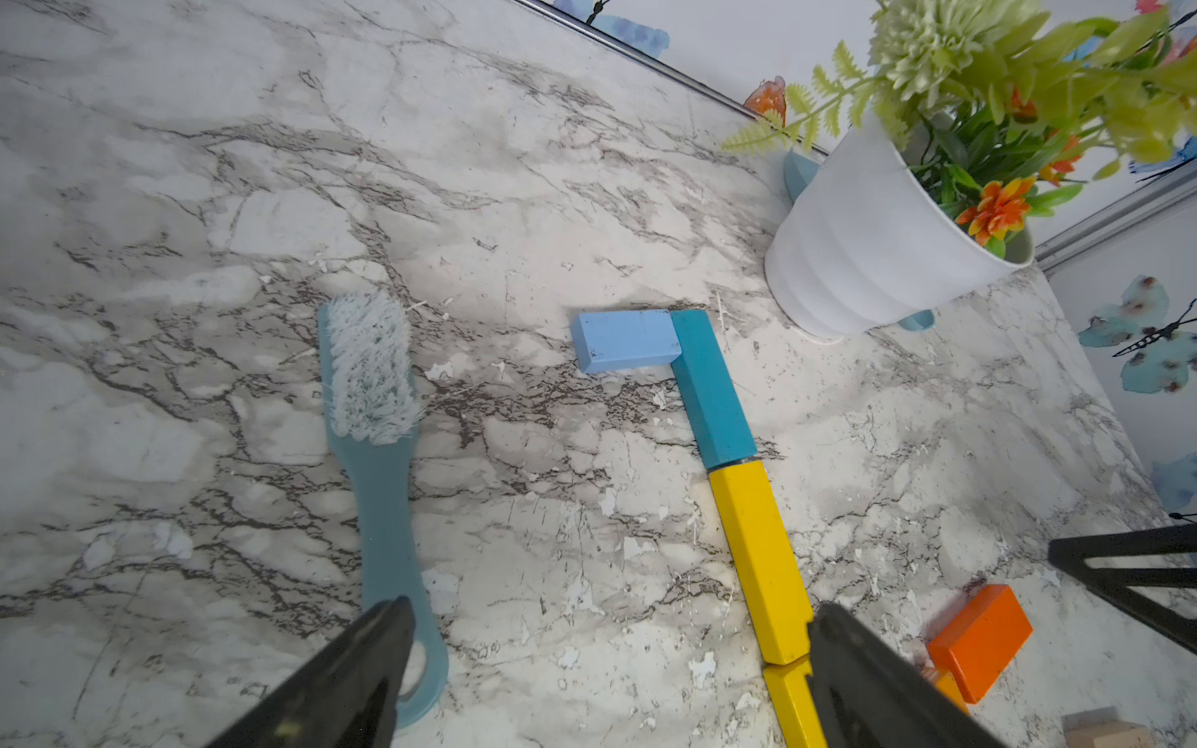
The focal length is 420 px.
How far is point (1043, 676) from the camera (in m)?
0.29
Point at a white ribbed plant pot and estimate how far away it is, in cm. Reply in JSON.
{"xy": [870, 258], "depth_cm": 24.9}
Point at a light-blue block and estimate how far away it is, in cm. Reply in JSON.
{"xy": [617, 338], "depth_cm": 23.3}
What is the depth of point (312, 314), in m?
0.19
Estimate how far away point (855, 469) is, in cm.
29.0
